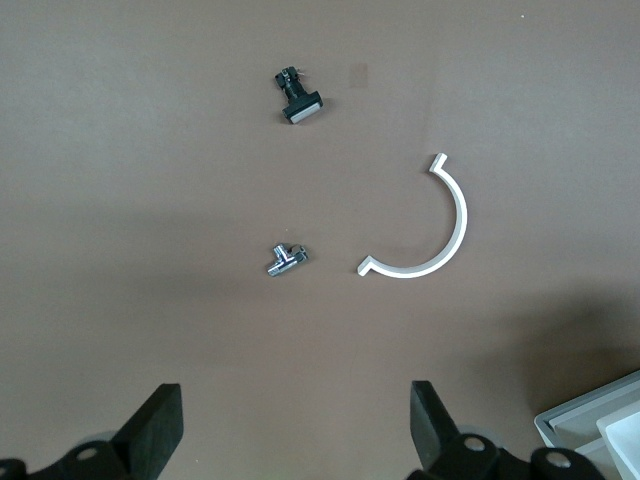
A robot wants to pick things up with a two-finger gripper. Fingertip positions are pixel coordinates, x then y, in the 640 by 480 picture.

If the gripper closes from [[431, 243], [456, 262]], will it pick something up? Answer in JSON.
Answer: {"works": true}

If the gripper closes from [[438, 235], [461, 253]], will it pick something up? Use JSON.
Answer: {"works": true}

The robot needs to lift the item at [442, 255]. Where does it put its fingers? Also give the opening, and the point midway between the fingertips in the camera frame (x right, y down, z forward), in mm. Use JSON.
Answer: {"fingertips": [[438, 242], [457, 254]], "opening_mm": 32, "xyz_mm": [174, 6, 540]}

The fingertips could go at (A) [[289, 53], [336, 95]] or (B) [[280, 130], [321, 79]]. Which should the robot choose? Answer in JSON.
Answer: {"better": "B", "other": "misses"}

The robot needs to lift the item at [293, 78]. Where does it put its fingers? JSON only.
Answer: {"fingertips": [[274, 115], [310, 81]]}

